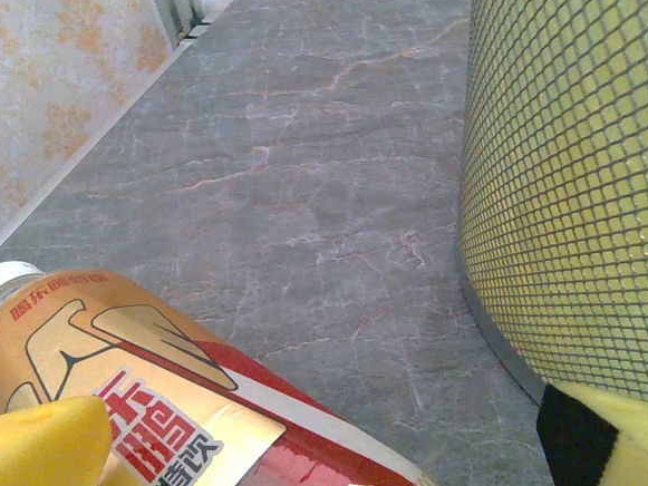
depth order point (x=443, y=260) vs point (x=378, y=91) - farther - Point (x=378, y=91).
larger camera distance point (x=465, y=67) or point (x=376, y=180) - Point (x=465, y=67).
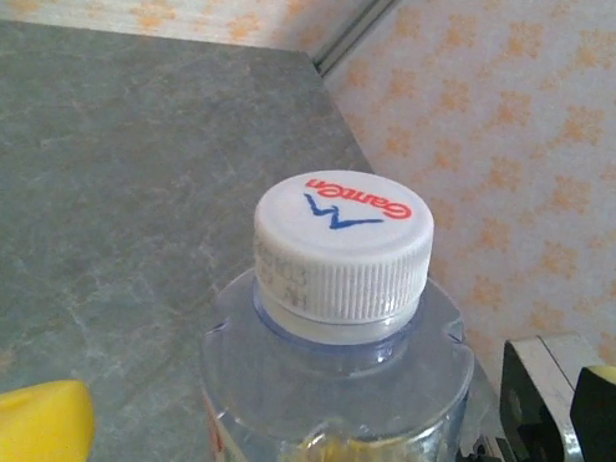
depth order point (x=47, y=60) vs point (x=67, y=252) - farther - Point (x=47, y=60).
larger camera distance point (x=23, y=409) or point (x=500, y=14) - Point (x=500, y=14).
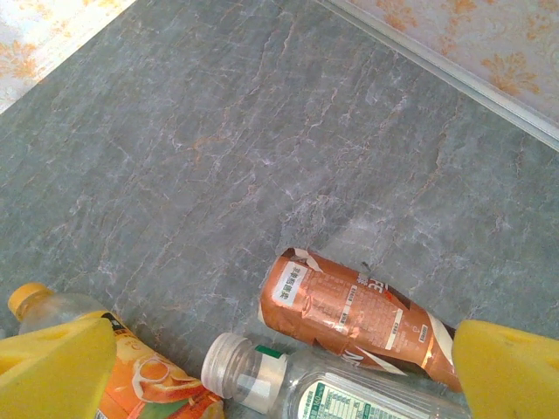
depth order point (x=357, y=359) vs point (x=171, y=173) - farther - Point (x=171, y=173).
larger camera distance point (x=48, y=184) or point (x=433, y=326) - Point (x=48, y=184).
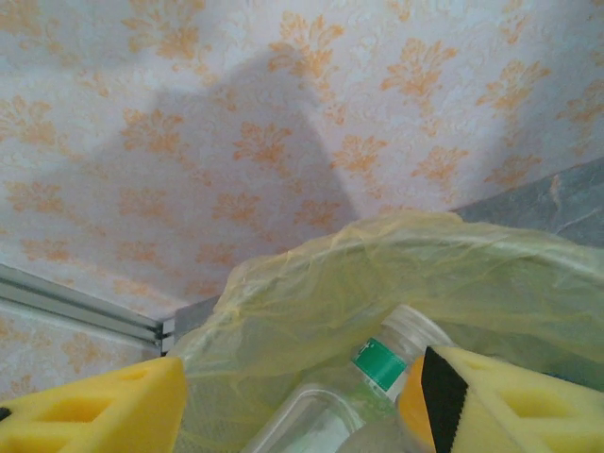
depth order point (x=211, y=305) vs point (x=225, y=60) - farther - Point (x=211, y=305).
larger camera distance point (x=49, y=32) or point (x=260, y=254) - Point (x=260, y=254).
